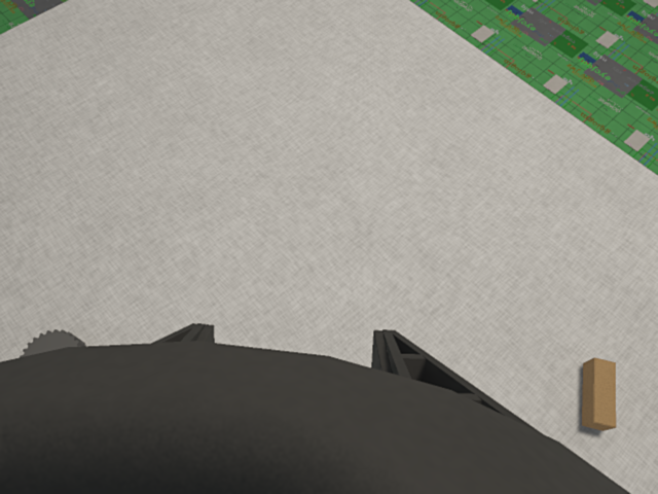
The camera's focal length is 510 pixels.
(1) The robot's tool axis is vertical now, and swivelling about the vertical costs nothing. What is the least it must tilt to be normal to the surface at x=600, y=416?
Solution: 1 degree.
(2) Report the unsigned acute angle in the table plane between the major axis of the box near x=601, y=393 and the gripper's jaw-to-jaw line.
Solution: 78 degrees.
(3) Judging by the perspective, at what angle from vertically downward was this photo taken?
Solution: 26 degrees.
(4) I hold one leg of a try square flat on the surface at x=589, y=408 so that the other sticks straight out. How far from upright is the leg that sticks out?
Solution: 88 degrees.
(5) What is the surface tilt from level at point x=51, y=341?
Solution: 0 degrees.
